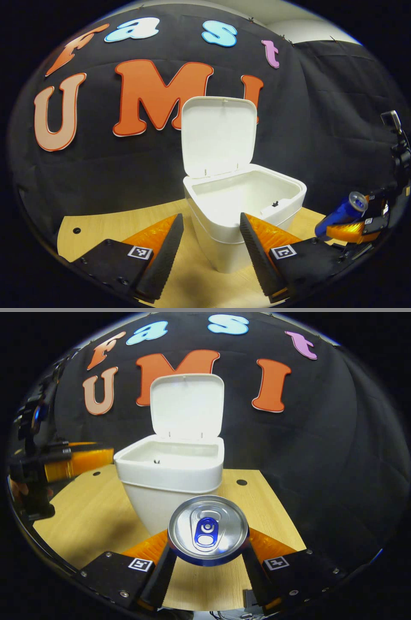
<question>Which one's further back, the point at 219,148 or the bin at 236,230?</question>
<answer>Between the point at 219,148 and the bin at 236,230, the one lying at greater depth is the point at 219,148.</answer>
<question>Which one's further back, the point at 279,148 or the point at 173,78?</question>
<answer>Between the point at 279,148 and the point at 173,78, the one lying at greater depth is the point at 279,148.</answer>
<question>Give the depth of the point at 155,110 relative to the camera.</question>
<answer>The point at 155,110 is at a depth of 44.3 centimetres.</answer>
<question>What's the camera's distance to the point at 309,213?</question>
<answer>The camera sees the point at 309,213 at a depth of 43.1 centimetres.</answer>
